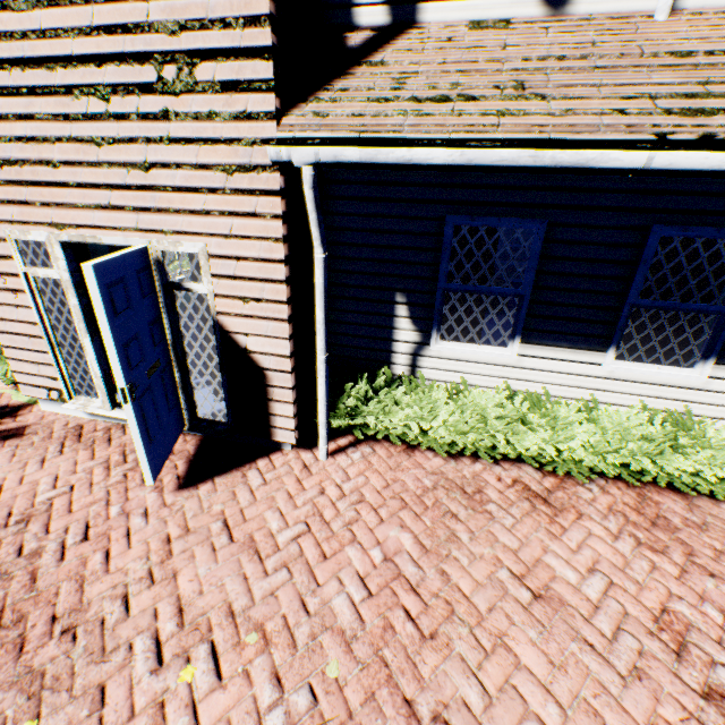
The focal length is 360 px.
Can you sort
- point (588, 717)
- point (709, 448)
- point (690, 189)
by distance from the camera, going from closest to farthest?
point (588, 717), point (690, 189), point (709, 448)

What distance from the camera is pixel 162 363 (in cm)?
395

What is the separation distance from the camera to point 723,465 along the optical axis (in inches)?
148

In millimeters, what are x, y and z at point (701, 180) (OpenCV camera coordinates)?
(3162, -1695, 3379)

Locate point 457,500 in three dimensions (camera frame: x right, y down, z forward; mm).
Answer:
(1003, 1459, 3844)

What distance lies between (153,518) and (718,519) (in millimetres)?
5661

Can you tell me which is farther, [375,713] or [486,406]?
[486,406]

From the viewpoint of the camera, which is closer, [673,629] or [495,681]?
[495,681]

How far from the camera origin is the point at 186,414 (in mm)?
4551

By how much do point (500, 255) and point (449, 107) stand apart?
447 inches

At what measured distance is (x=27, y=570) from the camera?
121 inches

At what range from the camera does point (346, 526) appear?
3.53m

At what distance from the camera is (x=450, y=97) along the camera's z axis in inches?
111

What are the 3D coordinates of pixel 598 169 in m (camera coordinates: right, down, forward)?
(1.56, -1.28, 2.40)

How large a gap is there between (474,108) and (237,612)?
13.9 ft

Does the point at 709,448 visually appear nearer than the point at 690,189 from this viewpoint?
No

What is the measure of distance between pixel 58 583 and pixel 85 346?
8.75 feet

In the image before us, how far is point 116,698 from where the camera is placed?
2316mm

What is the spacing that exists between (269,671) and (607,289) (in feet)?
15.2

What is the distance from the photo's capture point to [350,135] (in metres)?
2.77

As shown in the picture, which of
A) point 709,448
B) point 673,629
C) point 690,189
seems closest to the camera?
point 673,629

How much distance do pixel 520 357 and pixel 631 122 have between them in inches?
100

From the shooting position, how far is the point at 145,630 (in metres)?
2.67
